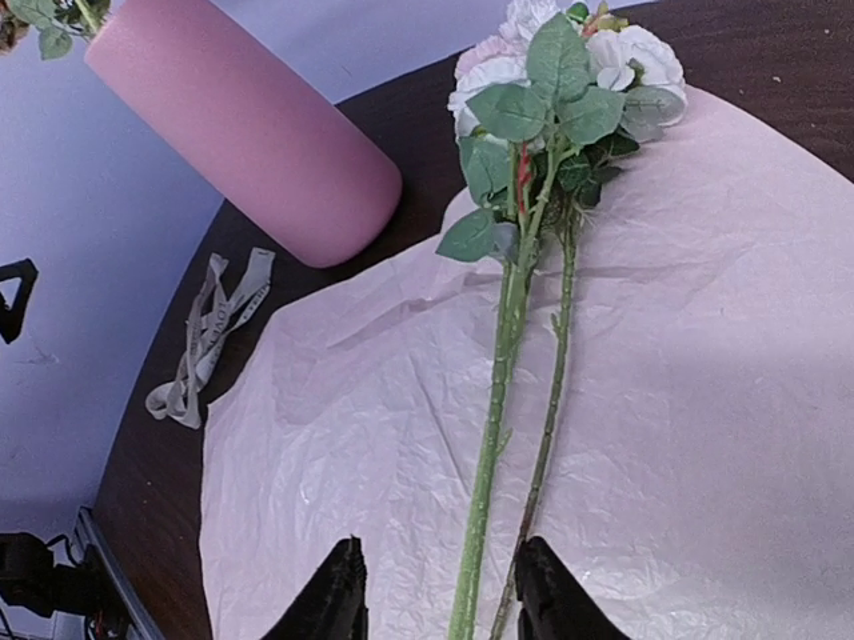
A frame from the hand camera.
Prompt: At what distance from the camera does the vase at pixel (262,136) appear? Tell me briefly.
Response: 0.279 m or so.

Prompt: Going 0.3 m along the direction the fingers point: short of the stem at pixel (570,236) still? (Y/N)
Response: N

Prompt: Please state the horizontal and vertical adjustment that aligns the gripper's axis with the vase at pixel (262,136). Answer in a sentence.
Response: Move 0.120 m left and 0.089 m up.

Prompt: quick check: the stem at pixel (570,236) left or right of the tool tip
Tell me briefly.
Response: Confirmed: right.

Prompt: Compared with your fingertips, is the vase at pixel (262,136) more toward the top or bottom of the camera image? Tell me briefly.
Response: The vase at pixel (262,136) is closer to the top edge than the fingertips.

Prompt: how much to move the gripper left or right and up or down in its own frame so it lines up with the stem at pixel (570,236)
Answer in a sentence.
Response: Move the gripper 0.076 m right and 0.030 m up.

